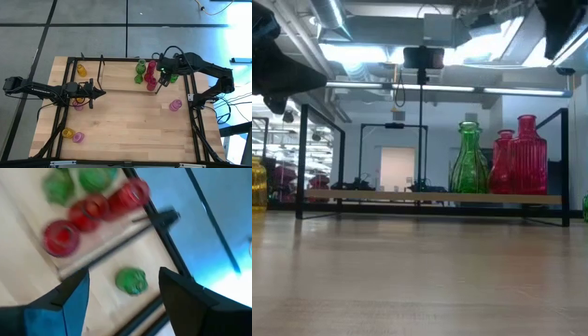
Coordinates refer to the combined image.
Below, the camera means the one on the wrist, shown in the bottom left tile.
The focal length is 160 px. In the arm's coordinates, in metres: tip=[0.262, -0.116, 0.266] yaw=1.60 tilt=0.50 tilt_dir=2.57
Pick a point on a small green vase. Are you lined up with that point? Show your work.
Small green vase: at (130, 280)
Where the gripper would land: (78, 262)
Error right in the picture ~ 0.116 m
Error up in the picture ~ -0.042 m
Picture right, in the arm's axes = (cos(yaw), sin(yaw)) = (cos(1.60), sin(1.60)) = (-0.029, 1.000)
Picture up, in the arm's axes = (-sin(yaw), cos(yaw)) = (-1.000, -0.029)
Move = error right * picture right + error up * picture up = 0.116 * (-0.029, 1.000) + (-0.042) * (-1.000, -0.029) = (0.039, 0.117) m
Target = tip + move = (0.262, -0.116) + (0.039, 0.117) = (0.301, 0.001) m
Distance to move = sqrt(0.039**2 + 0.117**2) = 0.123 m
Lined up (within 0.02 m)? 0.123 >= 0.02, so no
